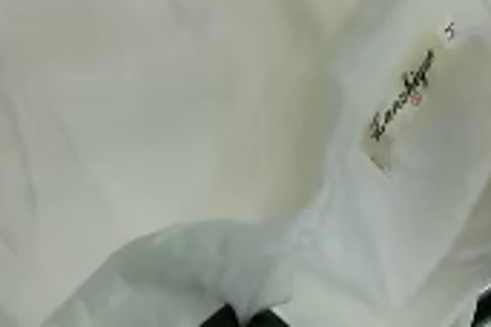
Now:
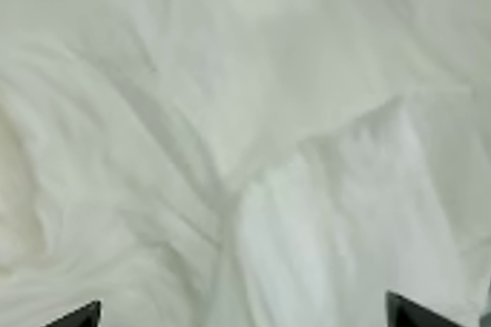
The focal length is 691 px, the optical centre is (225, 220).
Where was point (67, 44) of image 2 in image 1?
out of view
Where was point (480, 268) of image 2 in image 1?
[451, 323]
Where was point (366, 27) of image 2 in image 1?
[256, 42]
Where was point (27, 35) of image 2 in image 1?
out of view
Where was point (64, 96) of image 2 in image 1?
out of view
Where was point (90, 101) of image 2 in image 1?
out of view
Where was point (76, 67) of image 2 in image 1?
out of view
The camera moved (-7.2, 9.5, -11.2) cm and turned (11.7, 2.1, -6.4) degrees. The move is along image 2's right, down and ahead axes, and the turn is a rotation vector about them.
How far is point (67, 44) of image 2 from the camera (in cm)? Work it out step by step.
Match in image 1: out of view, so can't triangulate
Estimated depth ≈ 32.8 cm
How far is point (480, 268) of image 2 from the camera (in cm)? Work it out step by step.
Match in image 1: (451, 323)
Lens distortion: small
With the camera's turn undone = (451, 323) rotated by (-11.7, -2.1, 6.4) degrees = (414, 497)
Parallax in y = 497 - 268 = 229 px
Pixels from centre = 497 - 220 = 277 px
Depth = (focal length · move down - pixels from centre · move ahead) / parallax = (691 · 9.5 - 277 · (-11.2)) / 229 = (6564.5 - (-3102.4)) / 229 = 9666.9 / 229 = 42.2 cm
